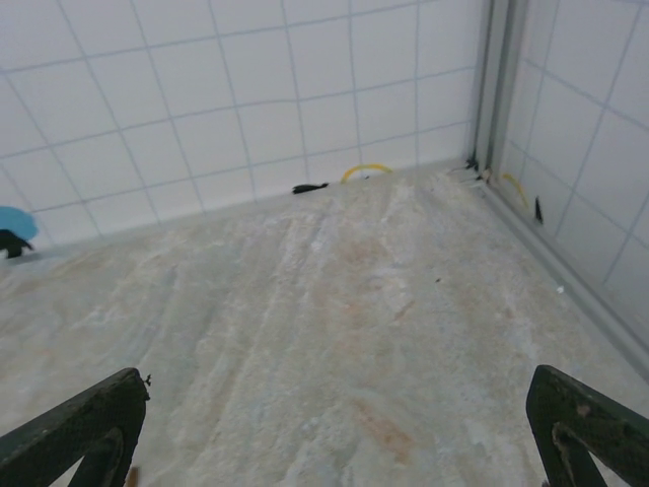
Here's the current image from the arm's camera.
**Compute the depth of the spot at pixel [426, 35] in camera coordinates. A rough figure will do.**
The camera is 44 cm from the spot at pixel [426, 35].

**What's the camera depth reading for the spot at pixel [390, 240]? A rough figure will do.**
Around 42 cm.

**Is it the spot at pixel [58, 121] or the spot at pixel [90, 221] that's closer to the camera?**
That's the spot at pixel [58, 121].

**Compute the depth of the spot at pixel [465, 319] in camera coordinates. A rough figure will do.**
Roughly 33 cm.

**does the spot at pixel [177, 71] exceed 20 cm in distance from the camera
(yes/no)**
Yes.

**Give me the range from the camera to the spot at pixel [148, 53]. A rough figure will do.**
Somewhere near 40 cm.

